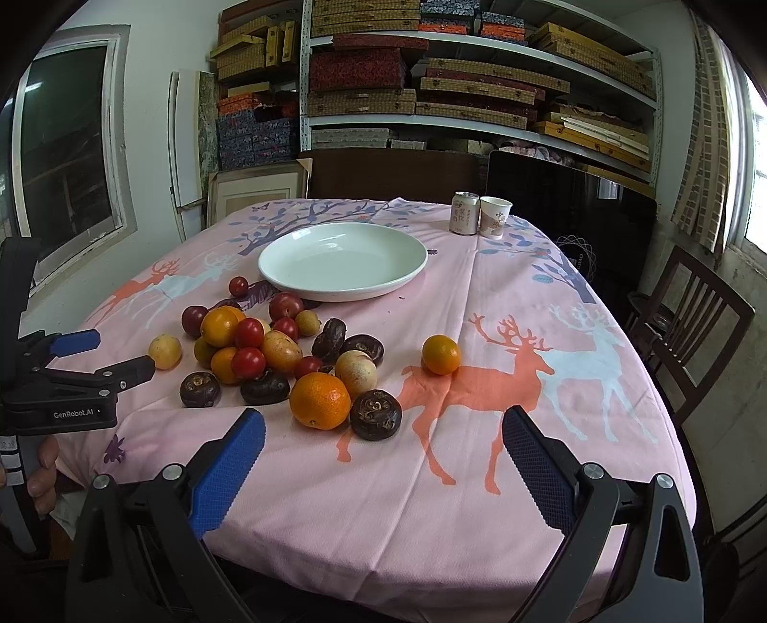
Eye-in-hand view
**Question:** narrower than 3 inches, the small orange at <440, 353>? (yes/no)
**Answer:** Yes

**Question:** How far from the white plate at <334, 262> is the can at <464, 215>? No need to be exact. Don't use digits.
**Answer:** Twelve inches

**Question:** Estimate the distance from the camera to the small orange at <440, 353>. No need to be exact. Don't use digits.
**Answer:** Eleven inches

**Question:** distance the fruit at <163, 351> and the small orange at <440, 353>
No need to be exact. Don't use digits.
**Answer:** Twelve inches

